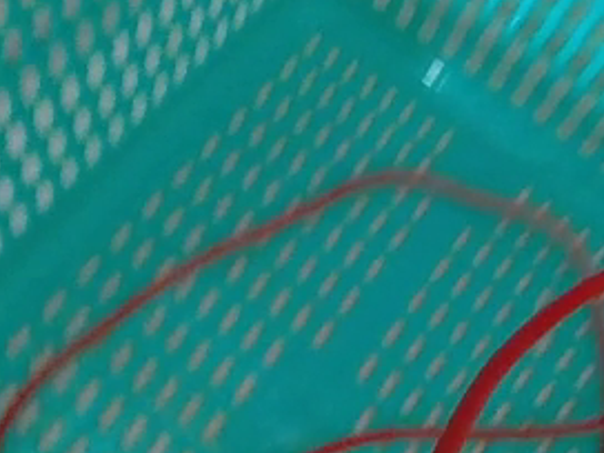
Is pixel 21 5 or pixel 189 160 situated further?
pixel 189 160

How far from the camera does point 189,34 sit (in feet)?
0.971

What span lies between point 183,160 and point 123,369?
2.92 inches

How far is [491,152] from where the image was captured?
0.320 metres

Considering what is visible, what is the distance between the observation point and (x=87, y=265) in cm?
28.4

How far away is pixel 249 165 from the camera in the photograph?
0.308 m

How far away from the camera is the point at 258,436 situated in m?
0.269

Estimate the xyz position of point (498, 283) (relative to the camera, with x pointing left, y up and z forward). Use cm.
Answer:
(-6.9, -2.0, 30.1)

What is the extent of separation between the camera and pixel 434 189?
1.025ft

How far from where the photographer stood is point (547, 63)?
30.5cm

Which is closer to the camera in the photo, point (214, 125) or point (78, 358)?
point (78, 358)

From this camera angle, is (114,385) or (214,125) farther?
(214,125)

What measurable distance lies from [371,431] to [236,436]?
0.138 ft

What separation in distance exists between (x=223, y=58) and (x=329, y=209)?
6.7 centimetres

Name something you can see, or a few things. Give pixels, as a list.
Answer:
- red cable [574, 305]

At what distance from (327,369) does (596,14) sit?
147 millimetres

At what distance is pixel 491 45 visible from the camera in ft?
1.031

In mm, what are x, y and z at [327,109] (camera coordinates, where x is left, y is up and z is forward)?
(-10, 43, 322)
